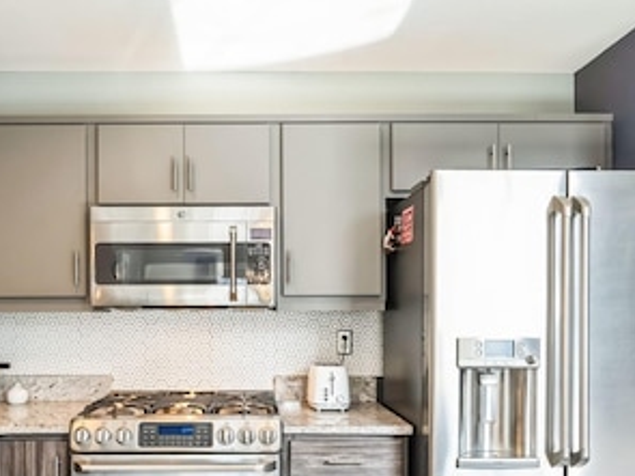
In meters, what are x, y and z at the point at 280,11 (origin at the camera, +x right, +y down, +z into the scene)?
(-0.16, -0.85, 2.42)

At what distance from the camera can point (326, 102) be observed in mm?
3023

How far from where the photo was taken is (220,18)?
96.2 inches

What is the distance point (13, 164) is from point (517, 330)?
218 centimetres

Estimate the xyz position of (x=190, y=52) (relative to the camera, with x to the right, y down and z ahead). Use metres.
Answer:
(-0.58, -0.81, 2.74)

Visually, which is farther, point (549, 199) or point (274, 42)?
point (274, 42)

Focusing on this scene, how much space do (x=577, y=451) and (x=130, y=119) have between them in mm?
2204

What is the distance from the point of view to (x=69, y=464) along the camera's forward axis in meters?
2.11

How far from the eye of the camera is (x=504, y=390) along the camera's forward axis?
7.06ft

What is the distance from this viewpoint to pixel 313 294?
2689mm

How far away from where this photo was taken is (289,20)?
2.49m

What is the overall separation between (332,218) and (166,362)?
3.51 ft

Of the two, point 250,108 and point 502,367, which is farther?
point 250,108

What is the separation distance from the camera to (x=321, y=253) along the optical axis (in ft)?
8.89

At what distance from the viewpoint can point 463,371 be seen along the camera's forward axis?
7.01ft

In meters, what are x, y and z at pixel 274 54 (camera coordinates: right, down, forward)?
(-0.21, -0.81, 2.80)

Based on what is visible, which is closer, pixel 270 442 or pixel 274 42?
pixel 270 442

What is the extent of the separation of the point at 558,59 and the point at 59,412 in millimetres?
2778

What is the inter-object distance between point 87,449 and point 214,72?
1824mm

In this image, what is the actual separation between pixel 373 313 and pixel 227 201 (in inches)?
36.1

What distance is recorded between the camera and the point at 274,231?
2638 mm
